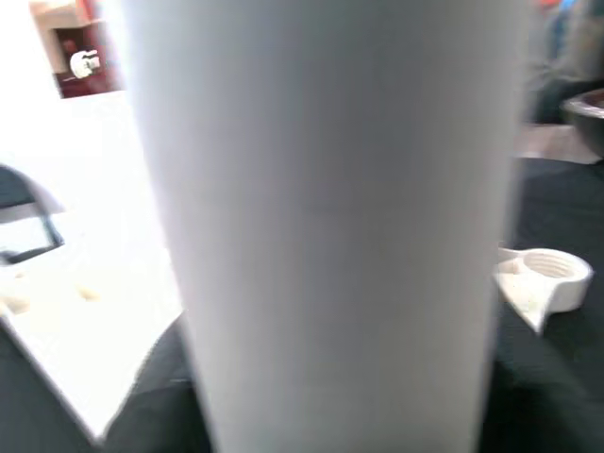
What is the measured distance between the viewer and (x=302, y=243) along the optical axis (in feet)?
0.163

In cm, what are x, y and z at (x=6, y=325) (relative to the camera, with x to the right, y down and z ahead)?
(-23.7, 8.2, 30.5)

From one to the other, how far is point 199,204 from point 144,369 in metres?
0.033

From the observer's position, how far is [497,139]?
0.049 meters

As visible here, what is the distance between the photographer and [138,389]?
0.062 m

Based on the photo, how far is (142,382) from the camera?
63 mm

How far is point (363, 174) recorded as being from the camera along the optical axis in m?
0.045

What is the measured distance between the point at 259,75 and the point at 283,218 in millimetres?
17

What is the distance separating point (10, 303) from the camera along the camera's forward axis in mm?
329

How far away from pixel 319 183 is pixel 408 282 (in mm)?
18

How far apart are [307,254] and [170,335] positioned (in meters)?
0.037

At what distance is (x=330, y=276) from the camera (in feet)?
0.167

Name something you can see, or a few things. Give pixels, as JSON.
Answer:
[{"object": "threaded white socket", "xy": [547, 277]}]

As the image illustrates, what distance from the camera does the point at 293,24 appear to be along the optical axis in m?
0.040

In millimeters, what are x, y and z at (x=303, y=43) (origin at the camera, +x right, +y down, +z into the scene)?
(0, -19, 41)
